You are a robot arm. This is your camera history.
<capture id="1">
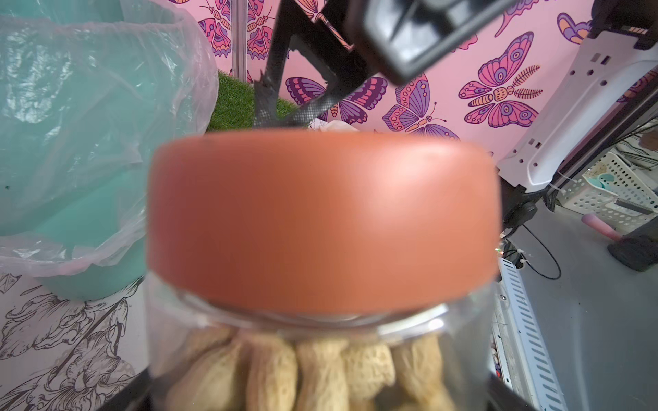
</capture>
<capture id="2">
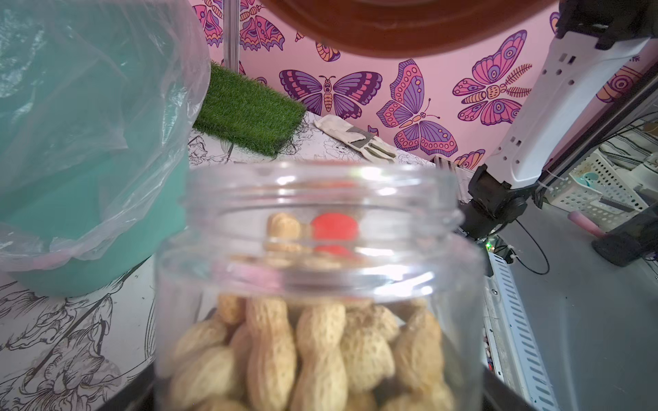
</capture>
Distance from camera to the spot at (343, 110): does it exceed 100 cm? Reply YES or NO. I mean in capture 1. NO
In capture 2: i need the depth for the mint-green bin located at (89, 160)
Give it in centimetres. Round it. 16 cm
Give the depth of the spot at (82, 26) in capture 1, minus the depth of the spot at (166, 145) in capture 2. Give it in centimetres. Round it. -7 cm
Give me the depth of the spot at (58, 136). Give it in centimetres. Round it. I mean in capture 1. 13 cm
